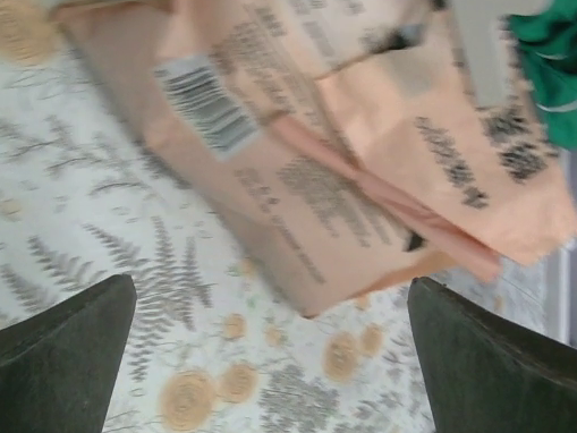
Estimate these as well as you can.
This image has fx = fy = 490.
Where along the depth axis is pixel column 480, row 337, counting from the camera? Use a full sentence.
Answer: The camera sees pixel column 480, row 337 at a depth of 9.9 cm.
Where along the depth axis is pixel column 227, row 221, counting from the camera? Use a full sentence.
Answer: The camera sees pixel column 227, row 221 at a depth of 32.6 cm.
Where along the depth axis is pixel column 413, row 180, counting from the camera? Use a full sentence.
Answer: The camera sees pixel column 413, row 180 at a depth of 30.0 cm.
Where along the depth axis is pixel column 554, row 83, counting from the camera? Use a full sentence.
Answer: The camera sees pixel column 554, row 83 at a depth of 63.9 cm.
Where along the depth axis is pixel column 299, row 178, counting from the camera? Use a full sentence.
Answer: The camera sees pixel column 299, row 178 at a depth of 29.8 cm.
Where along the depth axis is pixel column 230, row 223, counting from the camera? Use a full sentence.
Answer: The camera sees pixel column 230, row 223 at a depth of 32.4 cm.
